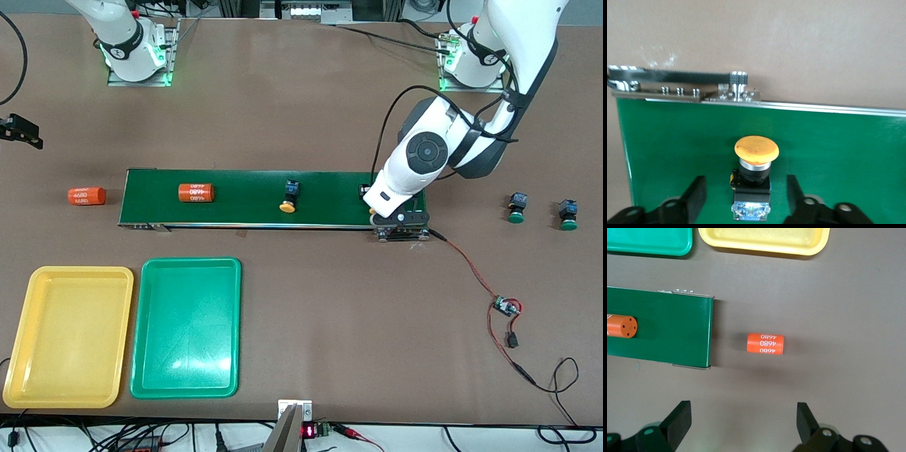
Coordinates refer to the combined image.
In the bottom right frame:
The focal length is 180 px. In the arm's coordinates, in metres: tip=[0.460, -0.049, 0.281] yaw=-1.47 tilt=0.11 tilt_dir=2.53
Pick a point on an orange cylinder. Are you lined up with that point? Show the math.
Orange cylinder: at (766, 344)
Where the gripper would land: (759, 347)
Error right in the image: about 0.015 m
Error up in the image: about 0.006 m
Image right, in the arm's axes = (cos(yaw), sin(yaw)) = (cos(-1.47), sin(-1.47)) = (0.101, -0.995)
Image up, in the arm's axes = (-sin(yaw), cos(yaw)) = (0.995, 0.101)
Move = error right * image right + error up * image up = 0.015 * (0.101, -0.995) + 0.006 * (0.995, 0.101) = (0.007, -0.014) m
New position = tip + move = (0.460, -0.049) + (0.007, -0.014) = (0.467, -0.063) m
Length of the move = sqrt(0.007^2 + (-0.014)^2) = 0.016 m
Lined up (within 0.02 m)? 0.016 < 0.02, so yes
